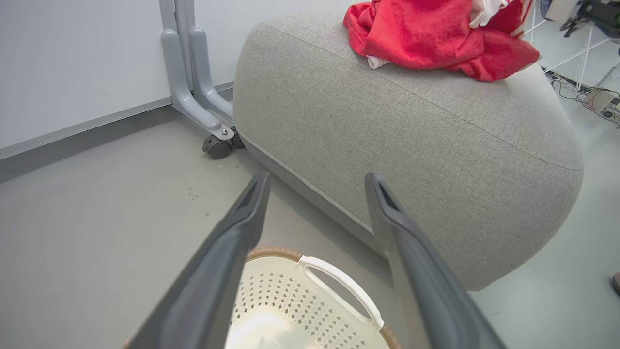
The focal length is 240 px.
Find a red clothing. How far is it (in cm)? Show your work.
Position in the image: (426, 39)
Opposite edges: (348, 41), (524, 41)
Size in the image = 524 − 348 = 176 px
Real size ≈ 22.6 cm
Distance = focal length × real size ÷ size in the image = 240 × 22.6 ÷ 176 = 30.8 cm
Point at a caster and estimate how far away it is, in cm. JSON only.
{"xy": [215, 145], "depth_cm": 58.2}
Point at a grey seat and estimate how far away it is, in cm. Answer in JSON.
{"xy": [411, 145], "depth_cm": 30.3}
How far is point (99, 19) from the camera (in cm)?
41.1
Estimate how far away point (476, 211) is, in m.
0.290
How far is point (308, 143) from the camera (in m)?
0.397
